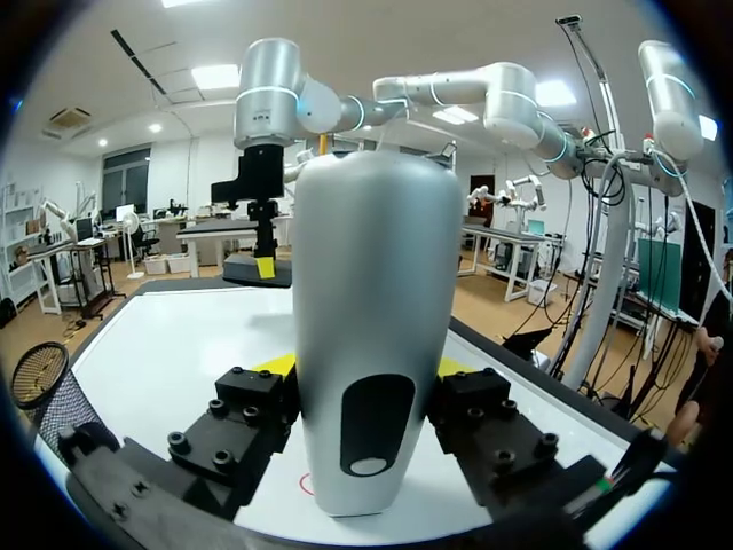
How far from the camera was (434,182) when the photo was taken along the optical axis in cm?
6.2

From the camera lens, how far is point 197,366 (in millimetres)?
218

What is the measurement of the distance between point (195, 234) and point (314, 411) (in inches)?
62.40

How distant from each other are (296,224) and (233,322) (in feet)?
1.109

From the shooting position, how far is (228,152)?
3.933 metres

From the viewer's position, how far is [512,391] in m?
0.210

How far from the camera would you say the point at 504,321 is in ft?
6.705

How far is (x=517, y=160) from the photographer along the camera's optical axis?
454.2cm

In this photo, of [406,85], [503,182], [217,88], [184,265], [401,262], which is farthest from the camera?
[503,182]

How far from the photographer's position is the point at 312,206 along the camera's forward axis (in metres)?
0.064

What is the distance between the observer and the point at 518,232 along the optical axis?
3210 millimetres

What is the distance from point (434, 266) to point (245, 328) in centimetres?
33.7

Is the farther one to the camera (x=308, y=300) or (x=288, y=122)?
(x=288, y=122)

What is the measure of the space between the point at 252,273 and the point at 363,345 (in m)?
0.315

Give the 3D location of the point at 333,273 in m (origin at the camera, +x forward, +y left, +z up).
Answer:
(0.064, 0.009, -0.002)

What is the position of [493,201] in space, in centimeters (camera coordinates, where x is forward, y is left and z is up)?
(328.3, -195.4, 101.7)

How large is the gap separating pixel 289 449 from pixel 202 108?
14.043ft

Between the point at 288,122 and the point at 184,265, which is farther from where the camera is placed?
the point at 184,265

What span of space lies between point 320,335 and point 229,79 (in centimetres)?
343.0

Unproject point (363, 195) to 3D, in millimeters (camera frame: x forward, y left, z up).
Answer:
(59, 1, 18)

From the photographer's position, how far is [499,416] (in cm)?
6.0

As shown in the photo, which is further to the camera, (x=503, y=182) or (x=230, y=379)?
(x=503, y=182)

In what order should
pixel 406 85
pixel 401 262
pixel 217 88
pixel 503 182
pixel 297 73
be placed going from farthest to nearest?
pixel 503 182 → pixel 217 88 → pixel 406 85 → pixel 297 73 → pixel 401 262
